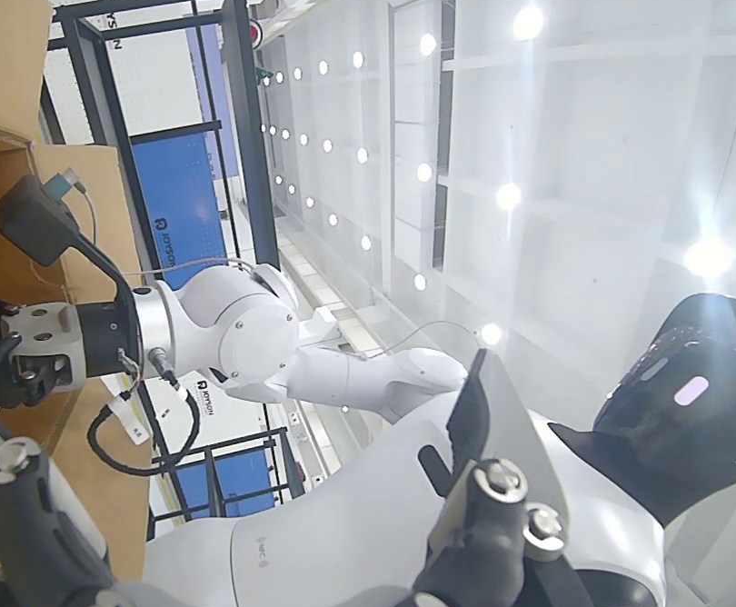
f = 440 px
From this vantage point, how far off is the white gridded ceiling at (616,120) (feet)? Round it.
16
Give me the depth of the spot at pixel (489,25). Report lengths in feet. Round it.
18
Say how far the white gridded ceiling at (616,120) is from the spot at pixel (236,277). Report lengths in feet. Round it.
17
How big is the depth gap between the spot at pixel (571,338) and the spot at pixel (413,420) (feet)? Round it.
16
